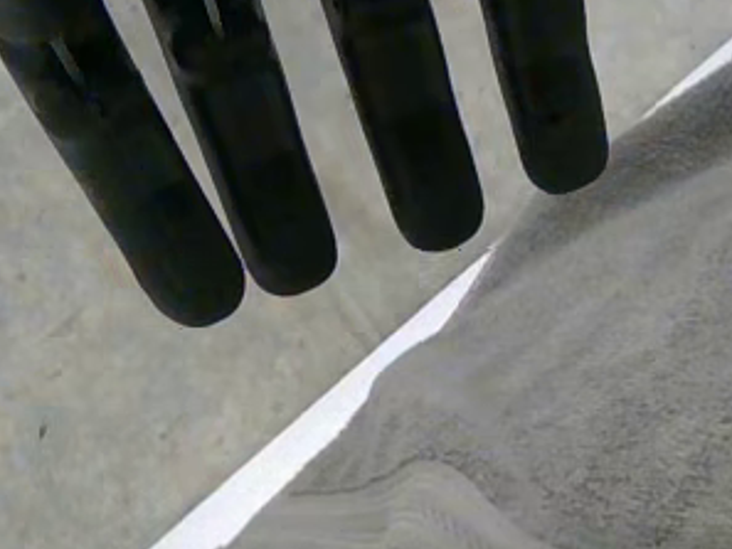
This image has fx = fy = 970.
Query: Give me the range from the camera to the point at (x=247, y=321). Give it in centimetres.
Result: 67.4 cm
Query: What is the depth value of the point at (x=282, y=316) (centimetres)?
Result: 68.3 cm
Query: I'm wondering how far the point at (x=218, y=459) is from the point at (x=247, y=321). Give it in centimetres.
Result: 9.5 cm
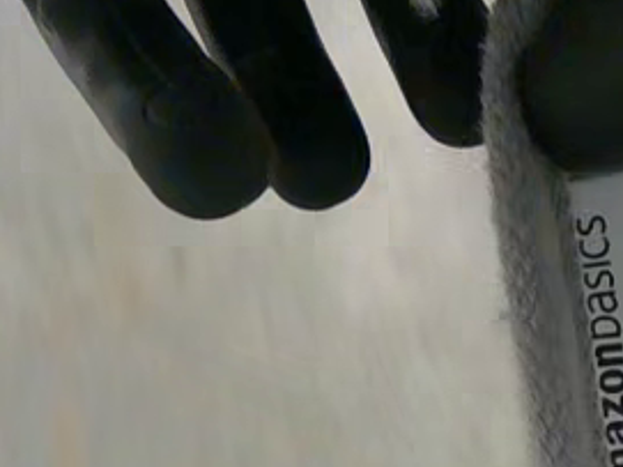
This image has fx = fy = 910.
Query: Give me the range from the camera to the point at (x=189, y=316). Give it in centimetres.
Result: 58.6 cm
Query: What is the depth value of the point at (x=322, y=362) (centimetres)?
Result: 55.7 cm
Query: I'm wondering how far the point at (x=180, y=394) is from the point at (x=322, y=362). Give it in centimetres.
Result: 8.6 cm
